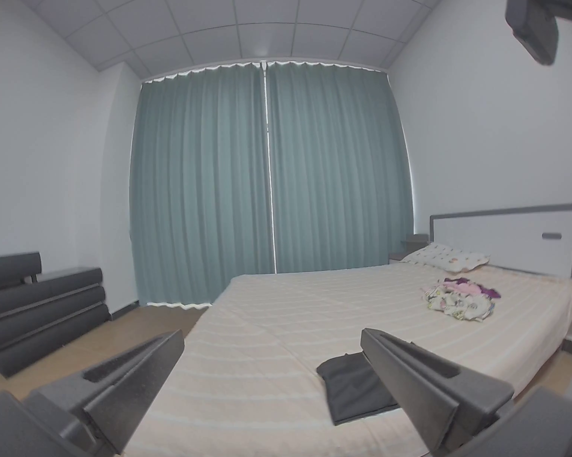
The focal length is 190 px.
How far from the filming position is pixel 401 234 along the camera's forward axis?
2.15 meters

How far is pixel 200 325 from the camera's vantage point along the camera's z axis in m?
0.66

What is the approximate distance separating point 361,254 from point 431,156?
51.76 inches

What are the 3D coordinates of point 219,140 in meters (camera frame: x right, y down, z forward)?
(-0.706, -0.969, 1.946)

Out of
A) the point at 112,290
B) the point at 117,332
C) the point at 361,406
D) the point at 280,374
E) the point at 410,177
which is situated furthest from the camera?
the point at 410,177

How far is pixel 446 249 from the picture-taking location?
1.50 m

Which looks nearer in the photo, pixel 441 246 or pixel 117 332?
pixel 117 332

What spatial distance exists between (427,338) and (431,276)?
86.4 centimetres

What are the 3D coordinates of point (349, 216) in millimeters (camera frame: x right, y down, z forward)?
(690, -127, 2063)

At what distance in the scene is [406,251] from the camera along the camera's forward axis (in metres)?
2.13

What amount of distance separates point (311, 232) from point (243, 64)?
223.0 centimetres

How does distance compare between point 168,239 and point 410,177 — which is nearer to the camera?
point 168,239

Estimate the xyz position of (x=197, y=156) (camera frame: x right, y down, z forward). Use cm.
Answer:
(-95.5, -79.7, 192.3)

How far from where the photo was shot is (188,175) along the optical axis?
1.91m

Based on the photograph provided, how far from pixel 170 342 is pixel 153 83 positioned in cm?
315.4

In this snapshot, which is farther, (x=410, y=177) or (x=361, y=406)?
(x=410, y=177)

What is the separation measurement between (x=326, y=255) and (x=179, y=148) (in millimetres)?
2009

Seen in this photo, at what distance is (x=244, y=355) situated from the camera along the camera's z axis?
500 millimetres

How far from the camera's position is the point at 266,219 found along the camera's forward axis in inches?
77.98

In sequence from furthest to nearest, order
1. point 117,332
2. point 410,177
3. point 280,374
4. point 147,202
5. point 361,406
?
point 410,177 > point 147,202 > point 117,332 > point 280,374 > point 361,406

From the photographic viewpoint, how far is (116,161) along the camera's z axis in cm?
159.1

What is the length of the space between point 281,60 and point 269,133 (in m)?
1.10

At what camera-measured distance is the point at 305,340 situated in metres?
0.58
